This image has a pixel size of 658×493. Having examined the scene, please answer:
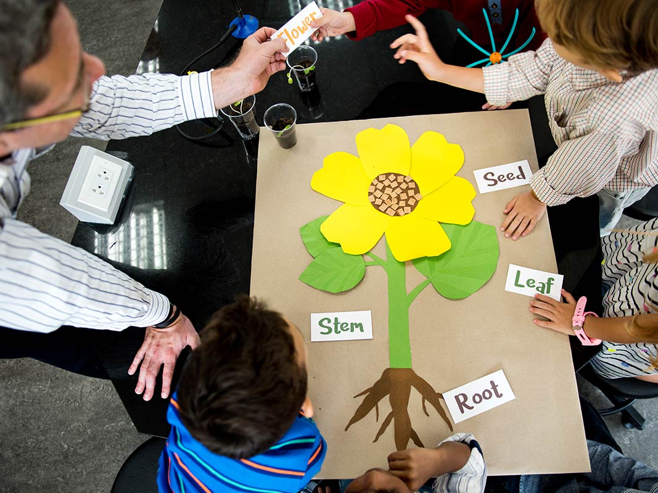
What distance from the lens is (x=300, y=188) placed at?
1.28 metres

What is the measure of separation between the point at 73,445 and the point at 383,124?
5.83 ft

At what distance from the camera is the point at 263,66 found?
1270mm

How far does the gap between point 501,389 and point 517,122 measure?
2.37ft

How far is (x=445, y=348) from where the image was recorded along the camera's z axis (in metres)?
1.10

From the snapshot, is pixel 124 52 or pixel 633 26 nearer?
pixel 633 26

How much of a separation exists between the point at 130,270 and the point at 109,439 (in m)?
1.09

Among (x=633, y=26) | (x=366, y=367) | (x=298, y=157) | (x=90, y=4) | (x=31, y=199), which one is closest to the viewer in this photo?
(x=633, y=26)

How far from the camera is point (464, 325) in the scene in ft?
3.66

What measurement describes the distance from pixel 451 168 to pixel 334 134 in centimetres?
33

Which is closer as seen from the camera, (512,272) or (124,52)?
(512,272)

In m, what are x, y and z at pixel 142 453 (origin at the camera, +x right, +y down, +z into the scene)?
(-0.52, 0.57, 1.34)

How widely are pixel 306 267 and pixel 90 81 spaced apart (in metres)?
0.61

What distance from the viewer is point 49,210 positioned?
2389mm

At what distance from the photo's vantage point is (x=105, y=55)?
270cm

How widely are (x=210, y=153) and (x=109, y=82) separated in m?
0.31

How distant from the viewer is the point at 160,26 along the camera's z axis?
5.20ft

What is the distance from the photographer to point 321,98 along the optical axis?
142 cm

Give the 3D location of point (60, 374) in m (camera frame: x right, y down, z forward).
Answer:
(-1.16, 0.55, 2.08)

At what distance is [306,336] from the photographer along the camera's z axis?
3.71ft

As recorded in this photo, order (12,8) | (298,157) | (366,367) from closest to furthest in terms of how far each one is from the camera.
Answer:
(12,8)
(366,367)
(298,157)

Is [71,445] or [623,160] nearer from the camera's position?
[623,160]

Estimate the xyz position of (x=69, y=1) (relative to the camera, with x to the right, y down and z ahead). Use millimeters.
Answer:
(-1557, -1470, 2890)
